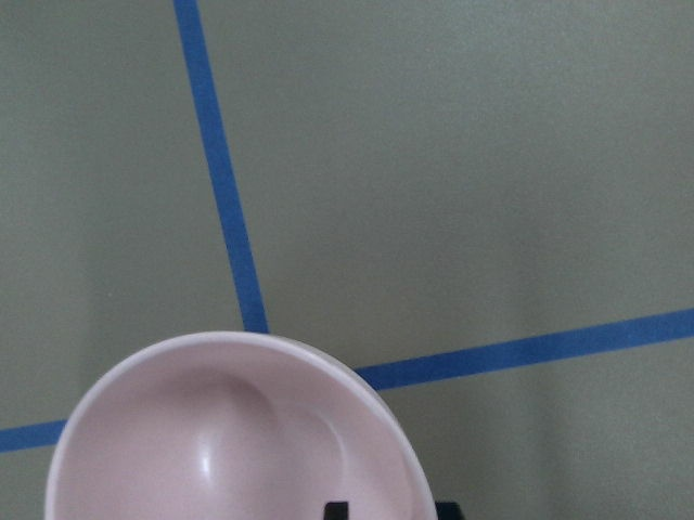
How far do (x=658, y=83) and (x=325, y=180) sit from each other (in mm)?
127

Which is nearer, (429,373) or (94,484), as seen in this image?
(94,484)

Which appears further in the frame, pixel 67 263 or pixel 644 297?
pixel 67 263

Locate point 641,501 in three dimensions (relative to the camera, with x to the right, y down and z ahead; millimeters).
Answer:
(108, 89, 182)

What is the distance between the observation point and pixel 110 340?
21.2 cm

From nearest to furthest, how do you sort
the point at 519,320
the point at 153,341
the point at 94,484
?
1. the point at 94,484
2. the point at 519,320
3. the point at 153,341

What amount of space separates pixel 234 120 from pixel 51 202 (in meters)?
0.09

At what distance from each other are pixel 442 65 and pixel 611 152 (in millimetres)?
70

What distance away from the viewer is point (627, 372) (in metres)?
0.18

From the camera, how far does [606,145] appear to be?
184 mm

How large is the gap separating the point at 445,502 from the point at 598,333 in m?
0.09

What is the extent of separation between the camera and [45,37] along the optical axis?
0.710ft

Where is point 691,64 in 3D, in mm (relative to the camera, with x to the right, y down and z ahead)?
(125, -70, 180)

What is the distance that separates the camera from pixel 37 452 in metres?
0.22

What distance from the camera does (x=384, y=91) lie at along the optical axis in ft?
0.64

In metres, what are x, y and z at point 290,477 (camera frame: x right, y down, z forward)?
(-0.021, 0.082, 0.186)

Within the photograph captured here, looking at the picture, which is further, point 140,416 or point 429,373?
point 429,373

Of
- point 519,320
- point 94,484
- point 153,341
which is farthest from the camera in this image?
point 153,341

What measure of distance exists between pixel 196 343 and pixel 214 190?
2.81 inches

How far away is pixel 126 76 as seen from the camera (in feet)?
0.69

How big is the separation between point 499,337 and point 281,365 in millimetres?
83

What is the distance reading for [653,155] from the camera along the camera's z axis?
7.15 inches

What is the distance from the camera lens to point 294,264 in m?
0.20
